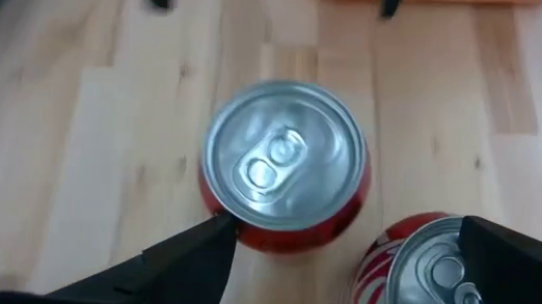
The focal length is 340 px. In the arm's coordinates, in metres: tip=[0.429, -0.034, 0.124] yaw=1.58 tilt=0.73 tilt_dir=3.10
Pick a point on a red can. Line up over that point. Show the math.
Red can: at (286, 170)
Going straight down, the gripper lands at: (328, 270)
Error right in the picture ≈ -0.022 m
Error up in the picture ≈ 0.016 m
Picture right, in the arm's axes = (cos(yaw), sin(yaw)) = (cos(1.58), sin(1.58)) = (-0.009, 1.000)
Picture up, in the arm's axes = (-sin(yaw), cos(yaw)) = (-1.000, -0.009)
Move = error right * picture right + error up * picture up = -0.022 * (-0.009, 1.000) + 0.016 * (-1.000, -0.009) = (-0.016, -0.022) m
Target = tip + move = (0.429, -0.034) + (-0.016, -0.022) = (0.413, -0.056) m
Distance to move = sqrt((-0.016)^2 + (-0.022)^2) = 0.027 m
Lined up before the move (within 0.02 m)? 0.027 >= 0.02, so no
